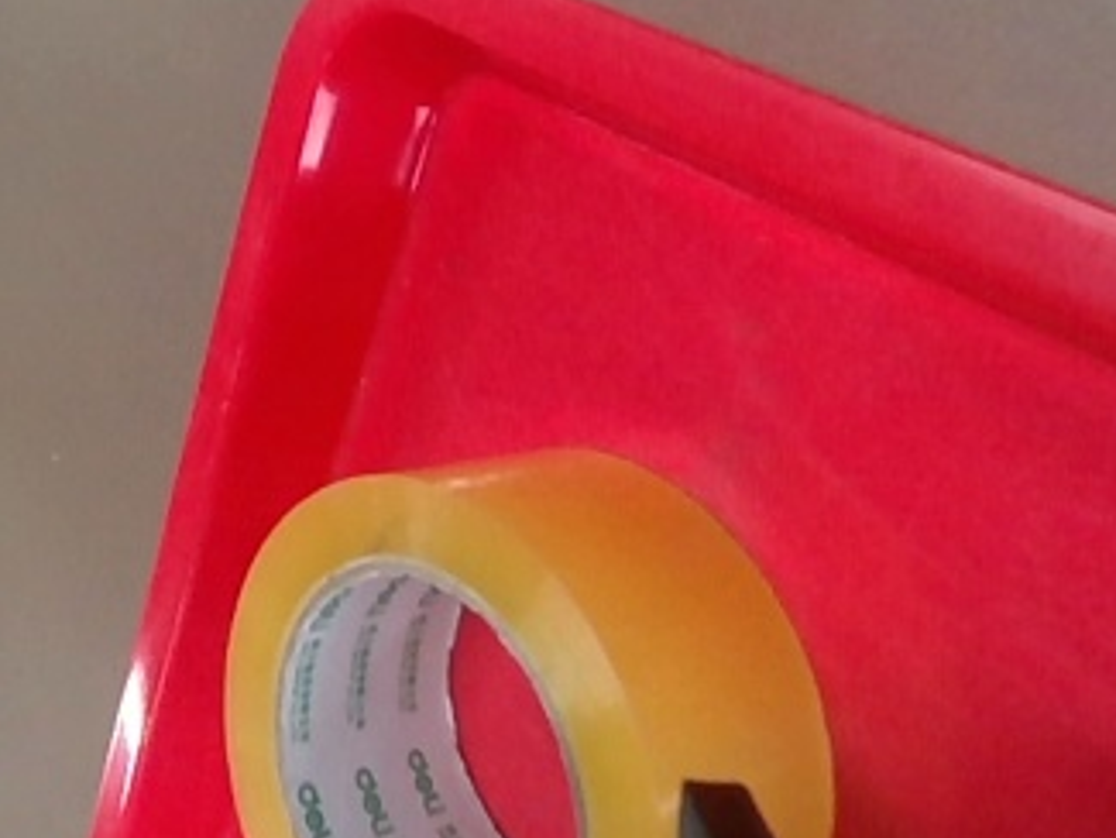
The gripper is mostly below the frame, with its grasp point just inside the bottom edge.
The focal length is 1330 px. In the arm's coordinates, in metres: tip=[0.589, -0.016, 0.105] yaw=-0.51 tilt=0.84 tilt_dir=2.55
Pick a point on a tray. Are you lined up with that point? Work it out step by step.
Tray: pixel (997, 393)
Spot straight below the gripper: (616, 691)
Gap right in the picture ≈ 0.039 m
Gap up in the picture ≈ 0.046 m
Picture right, in the arm's axes = (cos(yaw), sin(yaw)) = (cos(-0.51), sin(-0.51)) = (0.873, -0.488)
Picture up, in the arm's axes = (-sin(yaw), cos(yaw)) = (0.488, 0.873)
Move = gap right * picture right + gap up * picture up = 0.039 * (0.873, -0.488) + 0.046 * (0.488, 0.873) = (0.056, 0.021) m
Goal = tip + move = (0.589, -0.016) + (0.056, 0.021) = (0.645, 0.005) m
Distance to move = sqrt(0.056^2 + 0.021^2) = 0.060 m
Lined up (within 0.02 m)? 0.060 >= 0.02, so no
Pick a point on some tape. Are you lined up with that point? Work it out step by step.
Tape: pixel (654, 613)
Spot straight below the gripper: (616, 691)
Gap right in the picture ≈ -0.003 m
Gap up in the picture ≈ 0.010 m
Picture right, in the arm's axes = (cos(yaw), sin(yaw)) = (cos(-0.51), sin(-0.51)) = (0.873, -0.488)
Picture up, in the arm's axes = (-sin(yaw), cos(yaw)) = (0.488, 0.873)
Move = gap right * picture right + gap up * picture up = -0.003 * (0.873, -0.488) + 0.010 * (0.488, 0.873) = (0.002, 0.010) m
Goal = tip + move = (0.589, -0.016) + (0.002, 0.010) = (0.591, -0.006) m
Distance to move = sqrt(0.002^2 + 0.010^2) = 0.010 m
Lined up (within 0.02 m)? 0.010 < 0.02, so yes
